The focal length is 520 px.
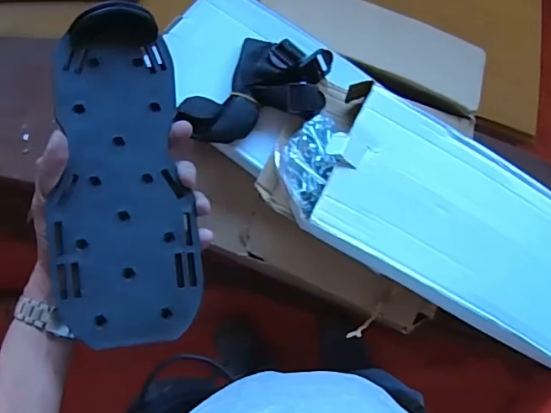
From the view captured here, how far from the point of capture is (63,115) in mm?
401

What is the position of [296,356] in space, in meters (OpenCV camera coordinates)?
(0.061, 0.418, 1.404)

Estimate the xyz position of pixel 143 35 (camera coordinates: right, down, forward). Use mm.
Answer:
(-113, -158, 440)

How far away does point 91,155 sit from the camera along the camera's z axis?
1.344ft

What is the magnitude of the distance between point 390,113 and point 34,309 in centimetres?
36.5

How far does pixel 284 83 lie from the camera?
0.479 metres

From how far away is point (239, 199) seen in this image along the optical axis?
51.8 cm

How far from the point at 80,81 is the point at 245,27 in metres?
0.186

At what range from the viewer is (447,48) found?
1.898ft

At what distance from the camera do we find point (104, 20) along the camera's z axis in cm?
42.1

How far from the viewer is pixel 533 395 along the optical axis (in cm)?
137.0

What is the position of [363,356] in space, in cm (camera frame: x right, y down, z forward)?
(25.2, 41.0, 138.8)

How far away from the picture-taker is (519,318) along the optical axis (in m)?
0.440

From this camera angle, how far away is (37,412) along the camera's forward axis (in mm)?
381

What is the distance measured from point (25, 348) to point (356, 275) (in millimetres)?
319
